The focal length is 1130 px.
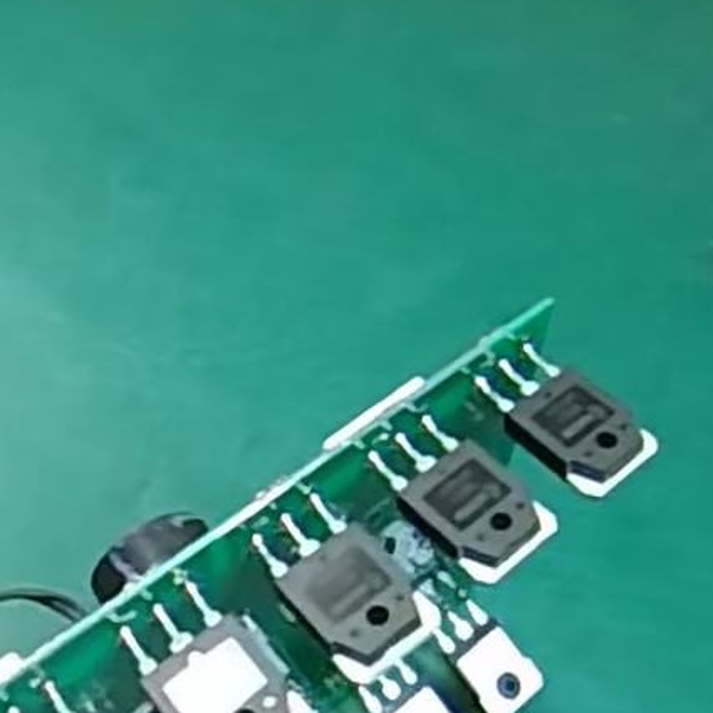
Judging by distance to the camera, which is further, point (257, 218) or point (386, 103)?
point (386, 103)

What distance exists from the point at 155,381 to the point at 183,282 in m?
0.04

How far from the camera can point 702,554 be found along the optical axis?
1.067ft

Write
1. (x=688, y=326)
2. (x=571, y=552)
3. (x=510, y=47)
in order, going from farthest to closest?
(x=510, y=47)
(x=688, y=326)
(x=571, y=552)

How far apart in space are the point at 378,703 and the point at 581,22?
34.0 cm

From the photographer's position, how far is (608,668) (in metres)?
0.30

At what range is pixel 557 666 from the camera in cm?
29.8

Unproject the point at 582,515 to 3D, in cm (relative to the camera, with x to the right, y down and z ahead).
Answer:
(6.4, 4.5, 32.2)

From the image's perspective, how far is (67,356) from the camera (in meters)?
0.35

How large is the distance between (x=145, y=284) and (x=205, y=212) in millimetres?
41

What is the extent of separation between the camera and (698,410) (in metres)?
0.36

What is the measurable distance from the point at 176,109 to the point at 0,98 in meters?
0.07

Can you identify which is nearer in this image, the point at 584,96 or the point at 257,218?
the point at 257,218

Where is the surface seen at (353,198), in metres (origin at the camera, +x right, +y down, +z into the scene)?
(-0.001, -0.057, 0.404)

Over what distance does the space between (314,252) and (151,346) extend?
2.66 inches

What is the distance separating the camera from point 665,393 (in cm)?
35.8

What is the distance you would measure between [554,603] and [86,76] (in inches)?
10.92

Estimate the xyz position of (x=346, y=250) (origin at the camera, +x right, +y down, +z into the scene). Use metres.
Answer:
(-0.003, -0.037, 0.388)

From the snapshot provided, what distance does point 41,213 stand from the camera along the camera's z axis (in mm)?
391

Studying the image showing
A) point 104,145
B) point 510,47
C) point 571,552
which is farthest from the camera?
point 510,47

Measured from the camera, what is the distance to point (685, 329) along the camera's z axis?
0.37m

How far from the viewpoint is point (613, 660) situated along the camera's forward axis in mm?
302

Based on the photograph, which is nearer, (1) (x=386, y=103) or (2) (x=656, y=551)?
(2) (x=656, y=551)
